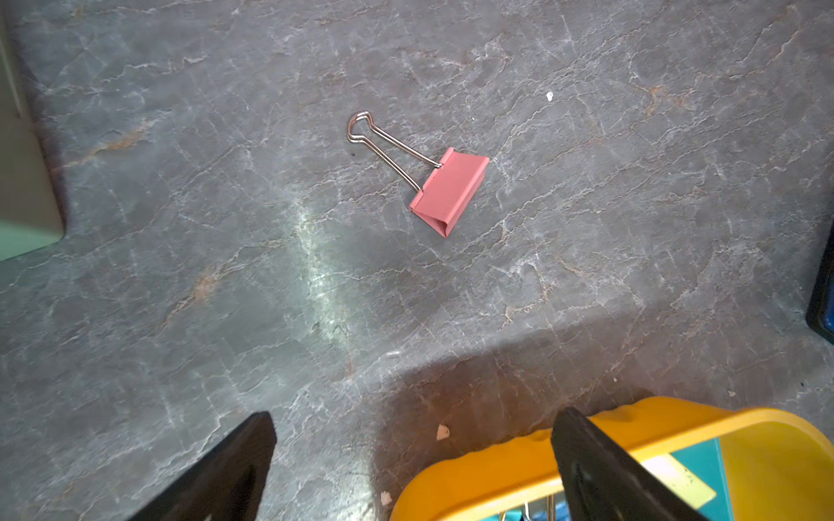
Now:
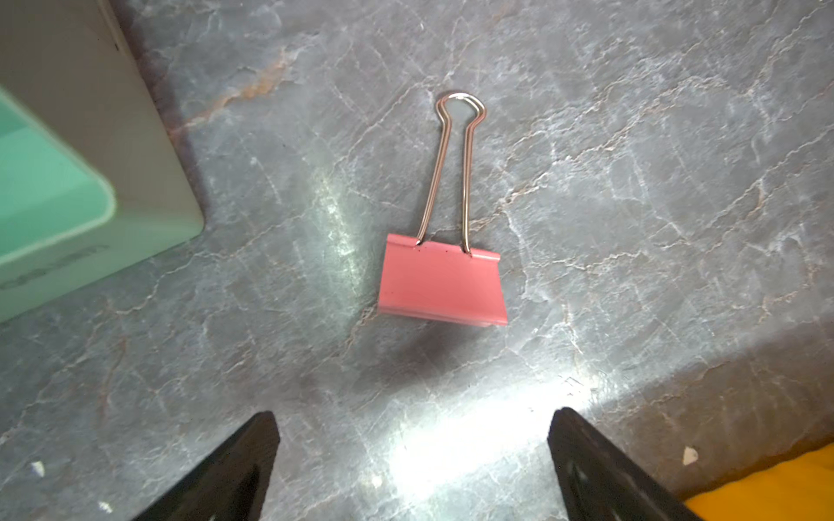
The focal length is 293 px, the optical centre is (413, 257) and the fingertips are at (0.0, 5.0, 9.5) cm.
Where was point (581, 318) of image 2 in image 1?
[354, 316]
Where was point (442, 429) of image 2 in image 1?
[232, 396]
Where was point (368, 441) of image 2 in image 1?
[169, 404]
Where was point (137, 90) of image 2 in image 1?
[26, 142]
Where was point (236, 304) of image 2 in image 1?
[79, 293]
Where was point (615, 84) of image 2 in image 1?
[390, 151]
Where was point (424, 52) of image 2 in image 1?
[247, 125]
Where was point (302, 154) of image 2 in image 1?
[147, 189]
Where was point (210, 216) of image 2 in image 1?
[70, 229]
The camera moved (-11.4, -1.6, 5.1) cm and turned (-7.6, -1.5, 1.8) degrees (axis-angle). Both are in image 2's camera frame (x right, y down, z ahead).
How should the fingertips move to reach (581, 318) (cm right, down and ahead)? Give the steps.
Same point in image 1: (354, 316)
Lens distortion: small
With the camera's turn undone = (354, 316) rotated by (7.6, 1.5, -1.8) degrees = (364, 278)
Parallax in x = 364 − 581 = -217 px
Pixels from centre = 364 − 413 = -49 px
Depth = (focal length × move right − pixels from centre × move ahead) / parallax = (293 × (-11.4) − (-49) × 5.1) / (-217) = (-3340.2 − (-249.9)) / (-217) = -3090.3 / (-217) = 14.2 cm
Right of the camera ≈ 8.2 cm
Down from the camera ≈ 2.7 cm
From the fingertips = (right, down, depth) − fingertips = (8.2, 2.7, 14.2) − (0.0, 5.0, 9.5) = (8.2, -2.3, 4.7) cm
Is that point where the fingertips would close? no
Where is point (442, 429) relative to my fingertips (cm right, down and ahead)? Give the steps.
Same point in image 1: (232, 396)
Lens distortion: small
With the camera's turn undone = (232, 396) rotated by (7.6, 1.5, -1.8) degrees = (255, 354)
Parallax in x = 255 − 442 = -187 px
Pixels from centre = 255 − 413 = -158 px
Depth = (focal length × move right − pixels from centre × move ahead) / parallax = (293 × (-11.4) − (-158) × 5.1) / (-187) = (-3340.2 − (-805.8)) / (-187) = -2534.4 / (-187) = 13.6 cm
Right of the camera ≈ 1.3 cm
Down from the camera ≈ 7.5 cm
From the fingertips = (right, down, depth) − fingertips = (1.3, 7.5, 13.6) − (0.0, 5.0, 9.5) = (1.3, 2.5, 4.1) cm
Is that point where the fingertips would close? no
